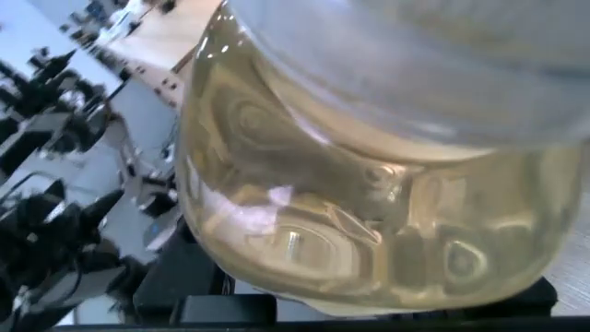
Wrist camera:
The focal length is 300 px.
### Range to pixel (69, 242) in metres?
~0.616 m

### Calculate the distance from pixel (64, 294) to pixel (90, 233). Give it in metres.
~0.123 m

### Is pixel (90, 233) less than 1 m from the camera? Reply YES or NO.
YES

